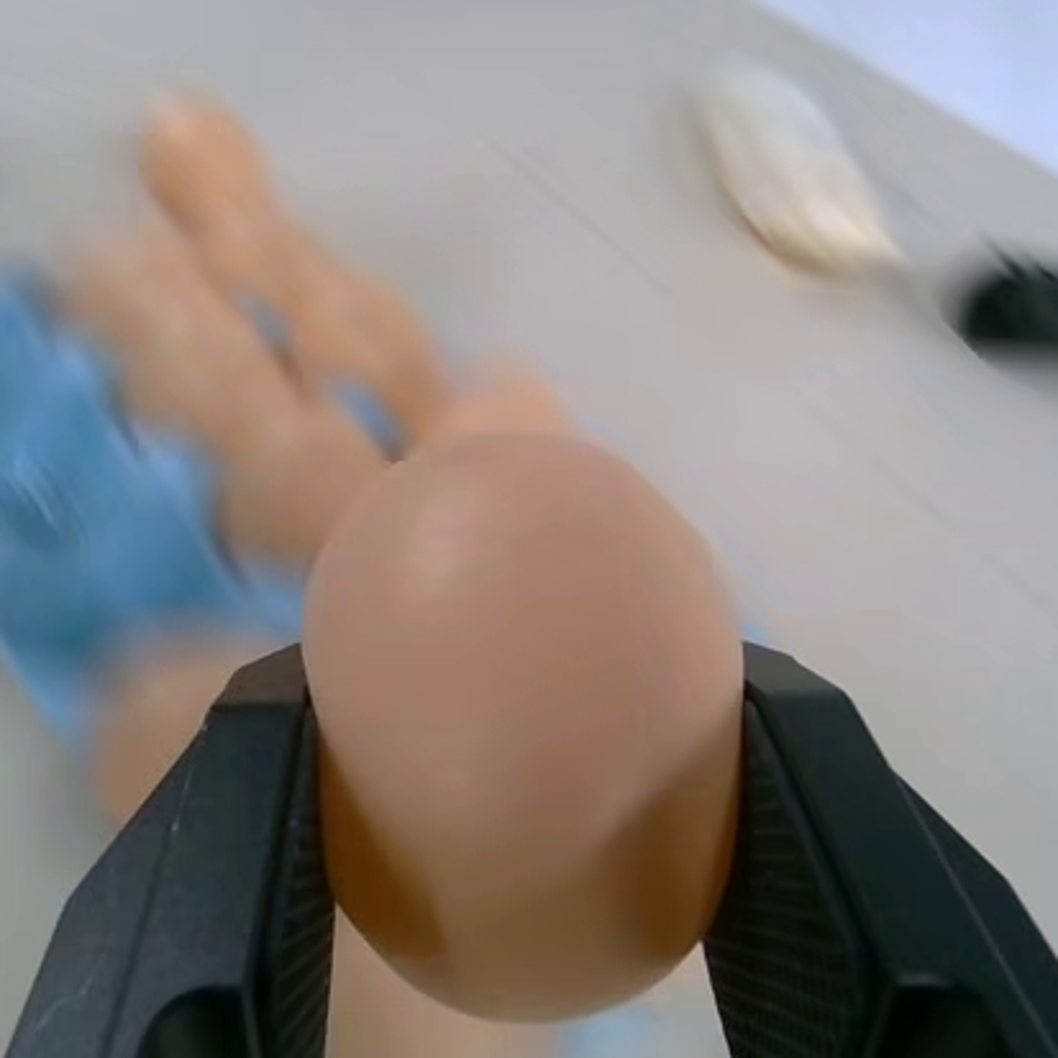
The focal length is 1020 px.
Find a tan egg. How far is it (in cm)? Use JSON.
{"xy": [521, 646], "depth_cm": 7.2}
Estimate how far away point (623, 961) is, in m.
0.07
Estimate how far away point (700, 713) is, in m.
0.07
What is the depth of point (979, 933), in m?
0.06
